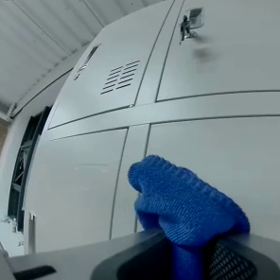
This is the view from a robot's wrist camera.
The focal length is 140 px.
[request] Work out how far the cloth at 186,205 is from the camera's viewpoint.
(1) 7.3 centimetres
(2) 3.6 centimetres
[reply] 1
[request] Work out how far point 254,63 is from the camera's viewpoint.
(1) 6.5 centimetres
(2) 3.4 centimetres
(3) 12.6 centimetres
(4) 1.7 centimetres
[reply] 3
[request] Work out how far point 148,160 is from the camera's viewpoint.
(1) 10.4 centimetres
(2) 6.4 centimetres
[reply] 1
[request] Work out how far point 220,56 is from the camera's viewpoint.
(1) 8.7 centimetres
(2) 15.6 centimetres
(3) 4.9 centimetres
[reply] 2
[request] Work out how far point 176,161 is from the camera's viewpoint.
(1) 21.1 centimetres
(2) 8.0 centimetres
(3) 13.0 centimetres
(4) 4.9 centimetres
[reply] 3
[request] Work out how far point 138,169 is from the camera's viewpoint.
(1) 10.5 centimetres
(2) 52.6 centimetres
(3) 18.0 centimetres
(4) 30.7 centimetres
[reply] 1
